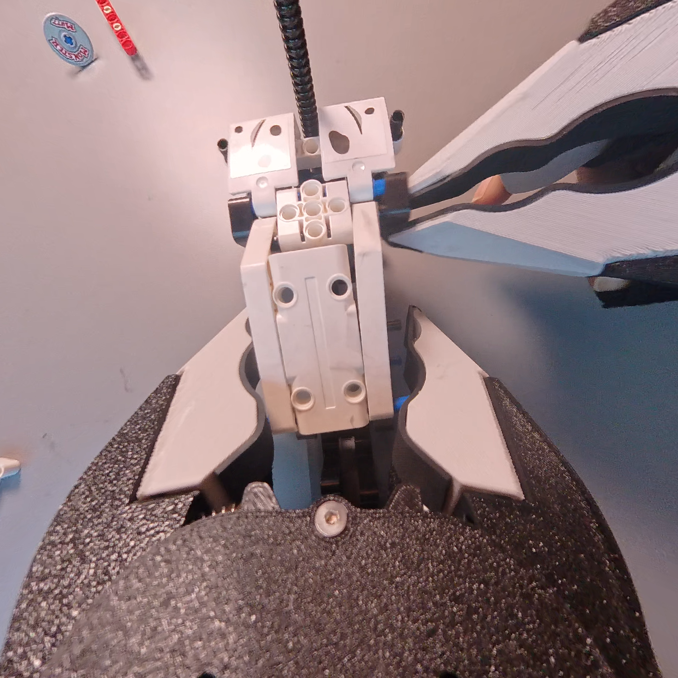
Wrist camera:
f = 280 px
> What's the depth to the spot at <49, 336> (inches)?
6 in
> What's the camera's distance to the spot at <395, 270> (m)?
0.17 m
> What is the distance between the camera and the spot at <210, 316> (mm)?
164 mm
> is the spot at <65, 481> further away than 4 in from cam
yep
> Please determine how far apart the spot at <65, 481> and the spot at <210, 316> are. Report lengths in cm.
11 cm
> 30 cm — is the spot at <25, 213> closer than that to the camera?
yep
